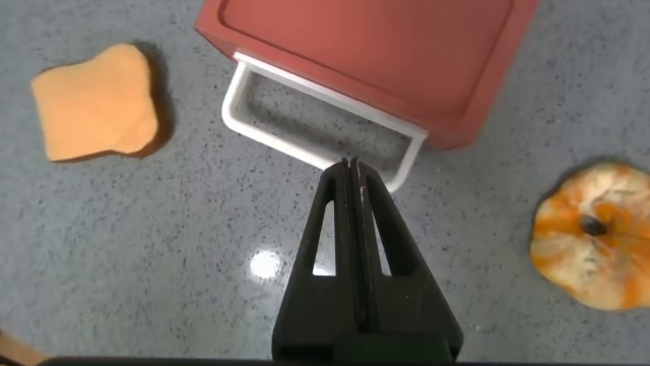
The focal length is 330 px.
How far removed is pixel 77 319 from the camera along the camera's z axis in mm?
323

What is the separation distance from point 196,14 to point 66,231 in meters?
0.243

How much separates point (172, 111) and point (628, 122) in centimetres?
38.7

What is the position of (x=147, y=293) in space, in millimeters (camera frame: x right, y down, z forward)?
(-167, 102, 313)

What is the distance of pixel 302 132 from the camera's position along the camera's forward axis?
290 millimetres

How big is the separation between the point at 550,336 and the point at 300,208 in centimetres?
23.8

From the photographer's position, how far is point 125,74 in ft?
0.923

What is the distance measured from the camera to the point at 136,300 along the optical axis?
315 millimetres

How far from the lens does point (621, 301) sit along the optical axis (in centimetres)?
23.6

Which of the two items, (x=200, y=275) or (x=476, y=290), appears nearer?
(x=476, y=290)

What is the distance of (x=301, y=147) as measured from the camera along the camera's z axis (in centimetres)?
24.8

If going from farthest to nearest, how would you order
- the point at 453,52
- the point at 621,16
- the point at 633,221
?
the point at 621,16, the point at 633,221, the point at 453,52

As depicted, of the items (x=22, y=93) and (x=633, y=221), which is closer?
(x=633, y=221)

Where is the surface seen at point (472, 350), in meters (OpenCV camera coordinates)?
(0.130, 0.141, 0.282)

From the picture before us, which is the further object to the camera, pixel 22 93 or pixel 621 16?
pixel 22 93

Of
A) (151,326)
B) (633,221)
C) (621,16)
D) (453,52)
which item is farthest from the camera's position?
(151,326)

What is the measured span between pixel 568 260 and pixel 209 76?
0.330 m

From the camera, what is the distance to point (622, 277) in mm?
232

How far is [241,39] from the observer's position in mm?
213

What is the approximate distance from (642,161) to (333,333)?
0.325m

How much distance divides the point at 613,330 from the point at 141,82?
446 millimetres

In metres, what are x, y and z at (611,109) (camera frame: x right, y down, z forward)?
(0.233, -0.062, 0.263)

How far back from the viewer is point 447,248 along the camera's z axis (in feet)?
0.923
